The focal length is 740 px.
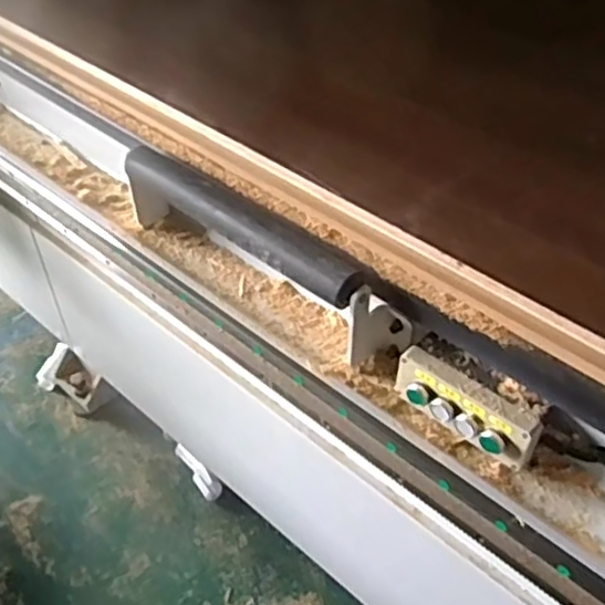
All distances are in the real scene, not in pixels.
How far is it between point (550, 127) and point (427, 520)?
57.4 centimetres

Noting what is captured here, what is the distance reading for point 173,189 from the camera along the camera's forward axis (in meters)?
1.019

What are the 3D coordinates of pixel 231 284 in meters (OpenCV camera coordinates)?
(-0.105, -0.024, 1.083)

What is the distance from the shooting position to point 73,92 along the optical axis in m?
1.246

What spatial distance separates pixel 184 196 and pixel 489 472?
20.91 inches

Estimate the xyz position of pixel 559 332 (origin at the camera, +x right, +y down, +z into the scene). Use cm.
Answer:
(27.1, 3.3, 79.3)

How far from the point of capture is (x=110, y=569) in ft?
5.207

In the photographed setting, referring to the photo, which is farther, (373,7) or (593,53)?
(373,7)

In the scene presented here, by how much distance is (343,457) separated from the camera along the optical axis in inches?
43.69

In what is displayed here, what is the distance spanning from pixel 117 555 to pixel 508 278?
1165 millimetres

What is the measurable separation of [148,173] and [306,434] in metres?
0.458

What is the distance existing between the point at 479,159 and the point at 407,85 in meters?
0.222

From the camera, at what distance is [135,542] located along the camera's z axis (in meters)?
1.632

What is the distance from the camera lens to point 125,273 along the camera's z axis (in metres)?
1.290

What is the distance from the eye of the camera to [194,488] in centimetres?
173.8

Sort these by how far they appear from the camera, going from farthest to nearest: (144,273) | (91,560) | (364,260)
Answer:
(91,560), (144,273), (364,260)

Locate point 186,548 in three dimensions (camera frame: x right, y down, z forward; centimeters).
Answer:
(-26.2, 55.2, 161.7)

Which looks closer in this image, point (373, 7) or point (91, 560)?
point (373, 7)

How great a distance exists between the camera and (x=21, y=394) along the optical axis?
196.2cm

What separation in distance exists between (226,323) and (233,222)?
0.180m

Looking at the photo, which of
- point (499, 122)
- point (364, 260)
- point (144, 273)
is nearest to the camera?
point (364, 260)

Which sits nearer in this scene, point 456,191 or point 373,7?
point 456,191

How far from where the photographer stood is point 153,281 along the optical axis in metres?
1.203
